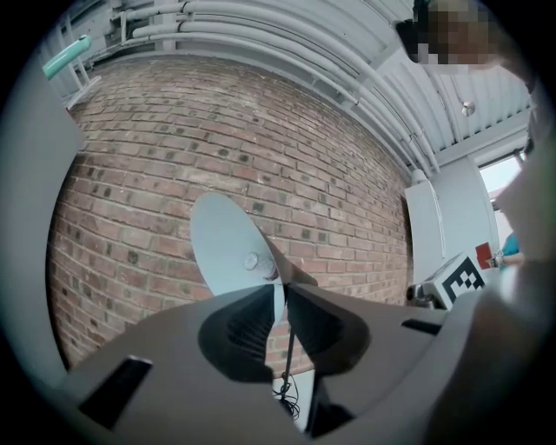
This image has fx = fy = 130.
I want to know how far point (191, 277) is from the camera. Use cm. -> 31.3 centimeters.
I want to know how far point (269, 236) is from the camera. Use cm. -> 43.1 centimeters.
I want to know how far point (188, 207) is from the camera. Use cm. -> 34.7 centimeters.
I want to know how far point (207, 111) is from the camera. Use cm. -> 42.2 centimeters.
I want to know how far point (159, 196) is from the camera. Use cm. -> 31.4 centimeters.
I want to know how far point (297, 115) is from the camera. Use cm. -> 63.1 centimeters.
